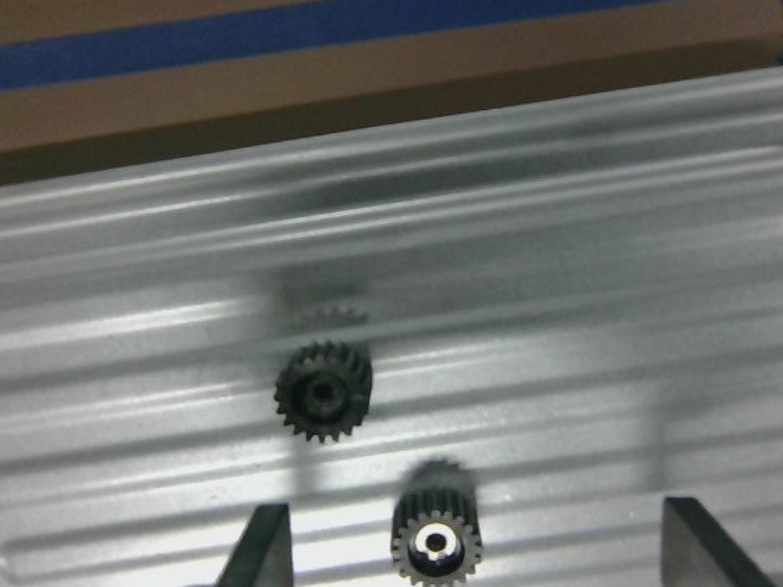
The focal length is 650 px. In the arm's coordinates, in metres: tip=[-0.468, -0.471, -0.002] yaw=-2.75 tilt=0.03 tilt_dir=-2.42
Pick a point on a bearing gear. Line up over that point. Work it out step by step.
Bearing gear: at (436, 544)
Where the gripper would land: (472, 519)
Gap right in the image ≈ -0.009 m
Gap up in the image ≈ -0.002 m
Image right, in the arm's axes = (cos(yaw), sin(yaw)) = (cos(-2.75), sin(-2.75)) = (-0.924, -0.382)
Image up, in the arm's axes = (-sin(yaw), cos(yaw)) = (0.382, -0.924)
Move = gap right * image right + gap up * image up = -0.009 * (-0.924, -0.382) + (-0.002) * (0.382, -0.924) = (0.008, 0.005) m
Target = tip + move = (-0.468, -0.471) + (0.008, 0.005) = (-0.460, -0.466) m
Length of the move = sqrt(0.008^2 + 0.005^2) = 0.009 m
Lined up already (within 0.02 m)? 0.009 < 0.02, so yes
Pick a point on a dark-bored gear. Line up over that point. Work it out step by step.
Dark-bored gear: at (322, 391)
Where the gripper would land: (472, 519)
Gap right in the image ≈ -0.035 m
Gap up in the image ≈ 0.037 m
Image right, in the arm's axes = (cos(yaw), sin(yaw)) = (cos(-2.75), sin(-2.75)) = (-0.924, -0.382)
Image up, in the arm's axes = (-sin(yaw), cos(yaw)) = (0.382, -0.924)
Move = gap right * image right + gap up * image up = -0.035 * (-0.924, -0.382) + 0.037 * (0.382, -0.924) = (0.046, -0.021) m
Target = tip + move = (-0.468, -0.471) + (0.046, -0.021) = (-0.422, -0.492) m
Length of the move = sqrt(0.046^2 + (-0.021)^2) = 0.051 m
Lined up already (within 0.02 m)? 0.051 >= 0.02, so no
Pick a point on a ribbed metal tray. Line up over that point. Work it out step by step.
Ribbed metal tray: at (603, 230)
Where the gripper would land: (472, 519)
Gap right in the image ≈ 0.030 m
Gap up in the image ≈ 0.071 m
Image right, in the arm's axes = (cos(yaw), sin(yaw)) = (cos(-2.75), sin(-2.75)) = (-0.924, -0.382)
Image up, in the arm's axes = (-sin(yaw), cos(yaw)) = (0.382, -0.924)
Move = gap right * image right + gap up * image up = 0.030 * (-0.924, -0.382) + 0.071 * (0.382, -0.924) = (-0.001, -0.077) m
Target = tip + move = (-0.468, -0.471) + (-0.001, -0.077) = (-0.469, -0.548) m
Length of the move = sqrt((-0.001)^2 + (-0.077)^2) = 0.077 m
Lined up already (within 0.02 m)? 0.077 >= 0.02, so no
